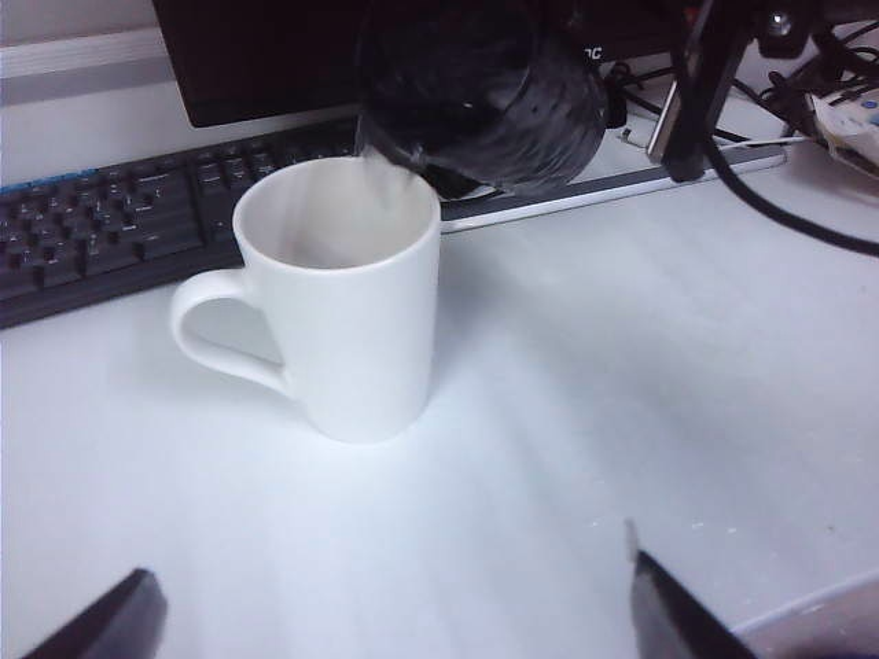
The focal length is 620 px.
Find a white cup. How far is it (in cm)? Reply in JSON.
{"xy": [345, 316], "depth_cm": 25.2}
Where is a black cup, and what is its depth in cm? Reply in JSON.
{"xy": [481, 89], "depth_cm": 22.5}
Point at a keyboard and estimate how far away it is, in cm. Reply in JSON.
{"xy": [96, 234], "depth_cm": 40.9}
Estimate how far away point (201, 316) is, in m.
0.394
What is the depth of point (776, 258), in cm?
43.4
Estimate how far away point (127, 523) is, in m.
0.296
